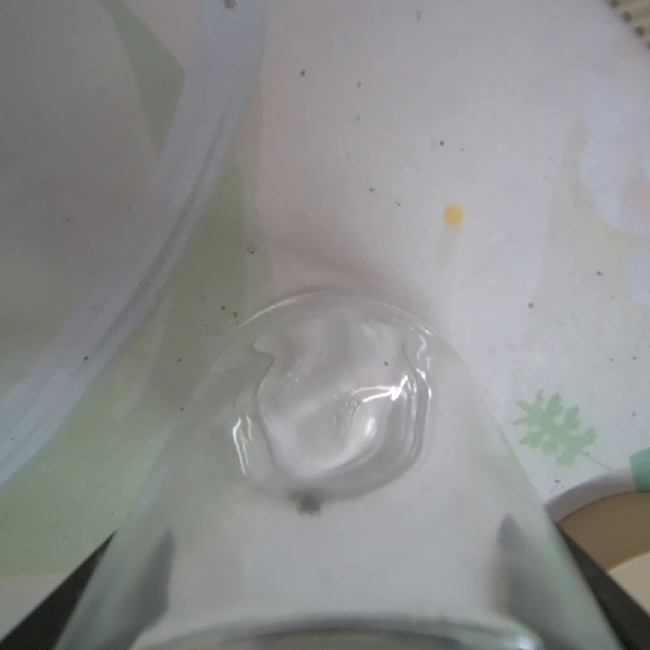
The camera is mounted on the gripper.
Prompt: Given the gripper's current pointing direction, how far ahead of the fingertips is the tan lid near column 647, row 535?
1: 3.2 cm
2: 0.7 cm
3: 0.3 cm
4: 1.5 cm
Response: 1

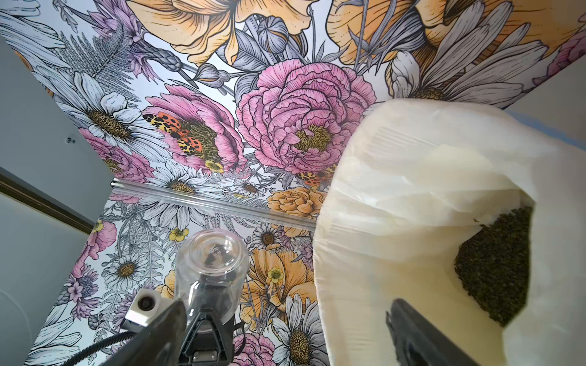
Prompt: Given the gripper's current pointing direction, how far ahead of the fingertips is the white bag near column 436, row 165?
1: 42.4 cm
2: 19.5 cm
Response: 2

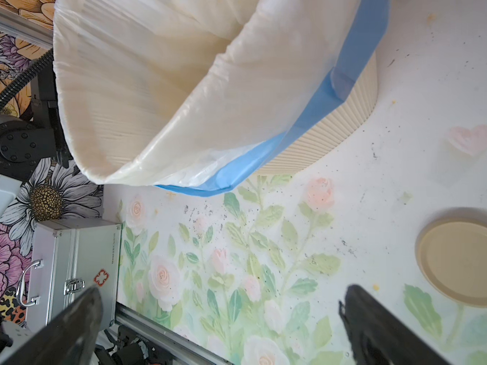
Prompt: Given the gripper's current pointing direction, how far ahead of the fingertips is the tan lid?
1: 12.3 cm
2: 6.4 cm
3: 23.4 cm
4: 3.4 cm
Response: 1

